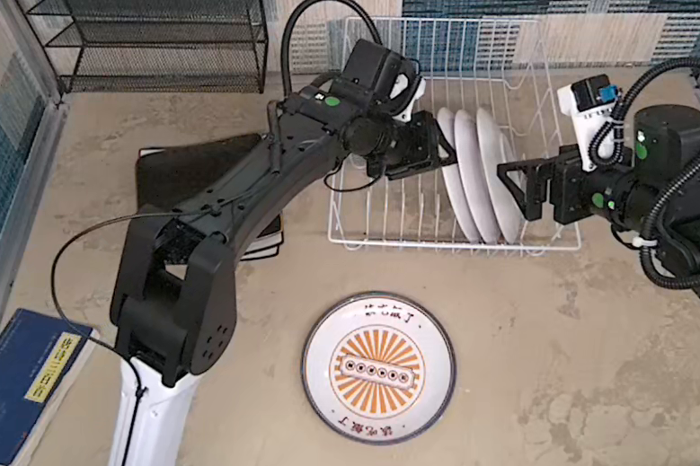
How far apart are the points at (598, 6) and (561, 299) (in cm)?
51.8
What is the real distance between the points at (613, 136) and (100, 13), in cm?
86.1
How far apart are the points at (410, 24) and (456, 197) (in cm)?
40.1
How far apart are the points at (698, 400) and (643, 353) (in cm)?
8.2
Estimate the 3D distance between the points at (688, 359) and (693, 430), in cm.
9.1
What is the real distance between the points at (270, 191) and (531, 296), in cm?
50.7
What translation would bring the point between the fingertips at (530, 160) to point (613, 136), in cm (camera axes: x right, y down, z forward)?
5.3, -2.6, -11.3
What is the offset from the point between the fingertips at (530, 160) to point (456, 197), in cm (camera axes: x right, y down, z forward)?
-7.3, 5.0, 9.4
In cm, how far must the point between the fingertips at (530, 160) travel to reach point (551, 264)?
25.8
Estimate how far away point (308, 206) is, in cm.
105.5
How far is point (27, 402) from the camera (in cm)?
86.1
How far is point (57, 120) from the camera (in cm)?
120.3
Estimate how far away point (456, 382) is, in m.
0.864
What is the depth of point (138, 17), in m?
1.153
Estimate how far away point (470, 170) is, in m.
0.894
